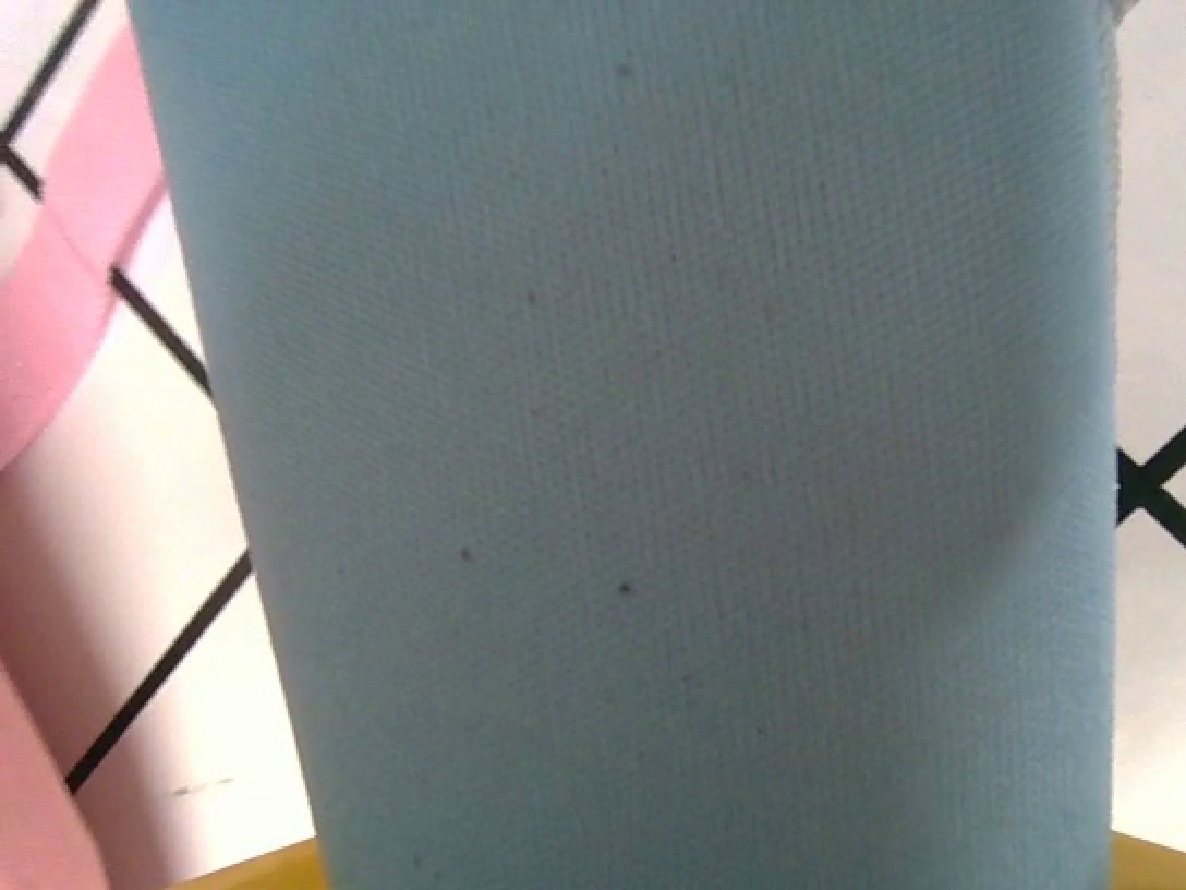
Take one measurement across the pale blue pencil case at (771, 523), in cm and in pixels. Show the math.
Actual span ≈ 6.3 cm
Edge pixels: (245, 523), (1112, 523)
Span in the image = 1112 − 245 = 867 px
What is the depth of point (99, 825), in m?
0.177
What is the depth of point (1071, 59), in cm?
5.3
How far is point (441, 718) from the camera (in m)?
0.059
